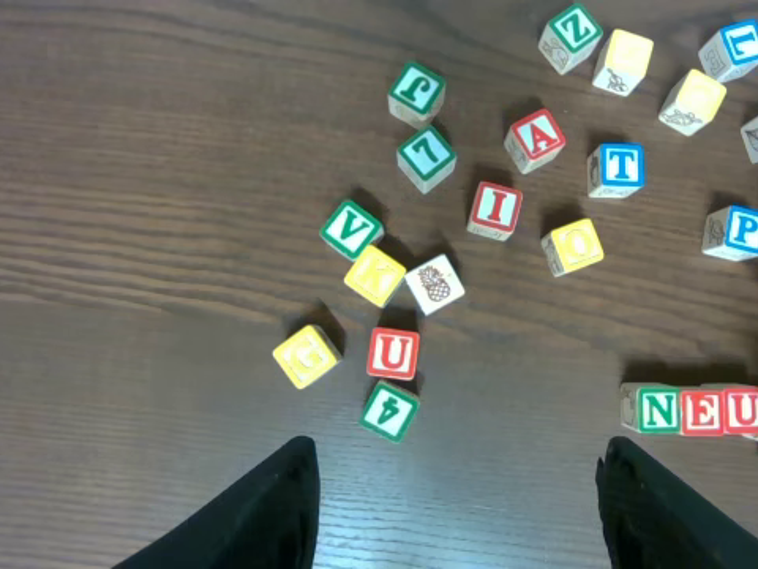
**Is the yellow-faced cube seen at (376,274) inside 20 inches of the manipulator's finger tips?
A: No
B: Yes**
B

